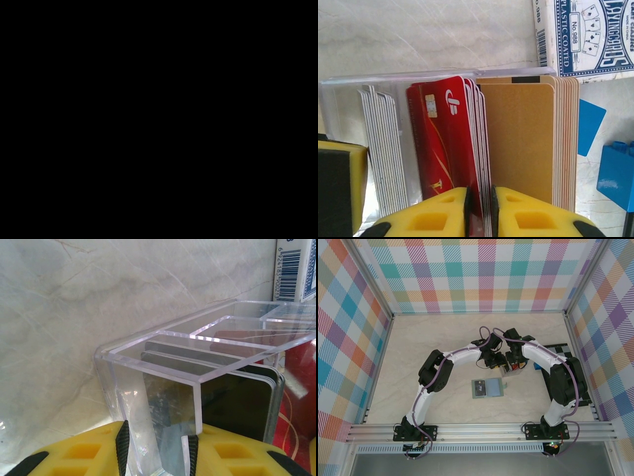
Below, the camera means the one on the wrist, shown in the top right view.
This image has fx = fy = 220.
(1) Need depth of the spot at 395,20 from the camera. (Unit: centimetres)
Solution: about 13.4 cm
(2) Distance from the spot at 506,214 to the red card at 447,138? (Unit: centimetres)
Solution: about 4.1 cm
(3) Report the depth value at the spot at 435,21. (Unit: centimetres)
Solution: about 13.8 cm
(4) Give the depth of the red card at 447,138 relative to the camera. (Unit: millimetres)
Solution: about 95 mm
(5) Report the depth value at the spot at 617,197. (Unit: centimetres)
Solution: about 15.8 cm
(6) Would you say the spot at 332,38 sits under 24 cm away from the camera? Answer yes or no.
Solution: yes
